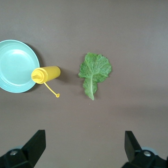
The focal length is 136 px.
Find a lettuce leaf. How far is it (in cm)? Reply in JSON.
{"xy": [95, 71], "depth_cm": 50.1}
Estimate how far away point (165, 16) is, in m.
0.479
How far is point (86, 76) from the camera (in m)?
0.506
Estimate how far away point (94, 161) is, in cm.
60.4
